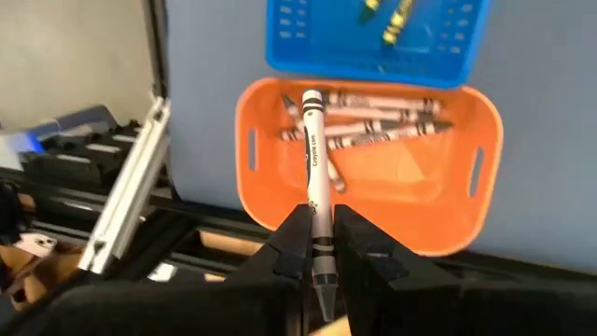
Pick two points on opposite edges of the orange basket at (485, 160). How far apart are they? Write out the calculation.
True size ≈ 15.7 cm
Opposite edges: (236, 161), (496, 174)
Size in pixels = √((496 - 236)² + (174 - 161)²) = 260 px
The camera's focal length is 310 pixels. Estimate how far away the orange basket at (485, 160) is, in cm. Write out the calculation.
Distance from the camera = focal length · true size / size in pixels = 310 · 15.7 / 260 = 18.7 cm
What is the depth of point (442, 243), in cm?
18.9
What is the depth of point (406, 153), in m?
0.23
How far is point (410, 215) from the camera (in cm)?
22.6
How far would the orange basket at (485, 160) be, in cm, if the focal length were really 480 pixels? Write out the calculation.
Distance from the camera = focal length · true size / size in pixels = 480 · 15.7 / 260 = 29.0 cm
